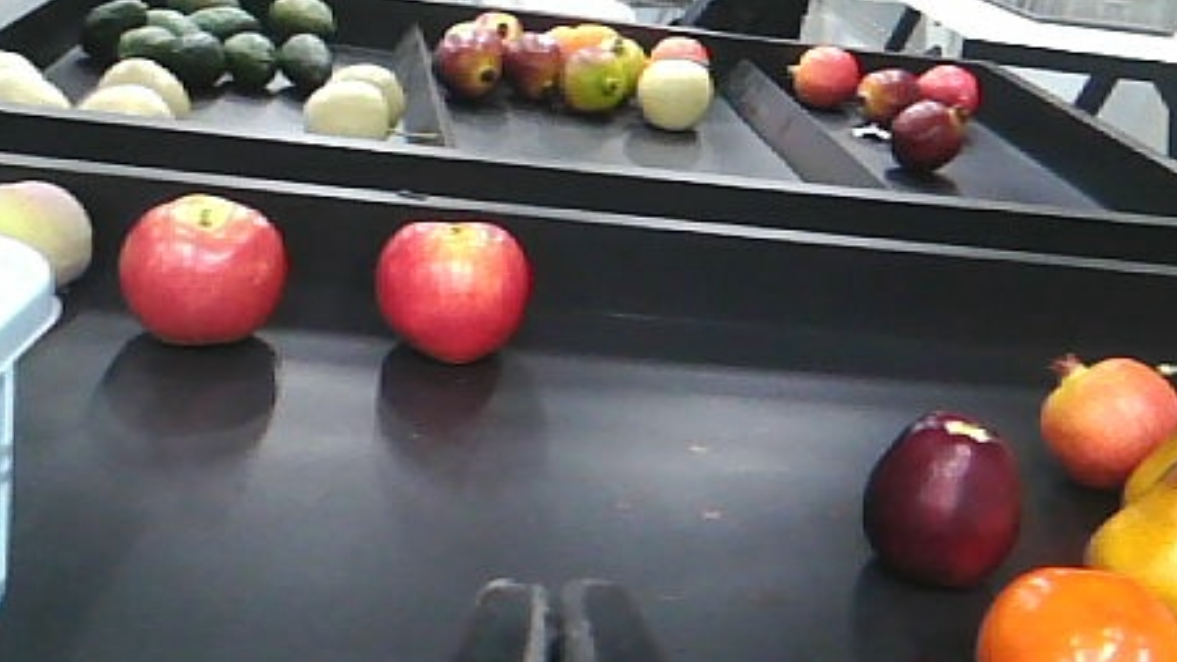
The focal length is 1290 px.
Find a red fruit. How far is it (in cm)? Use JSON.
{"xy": [1115, 409], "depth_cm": 75.2}
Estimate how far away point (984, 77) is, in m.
1.718
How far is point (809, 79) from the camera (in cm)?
165.2
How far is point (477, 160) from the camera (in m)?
1.018
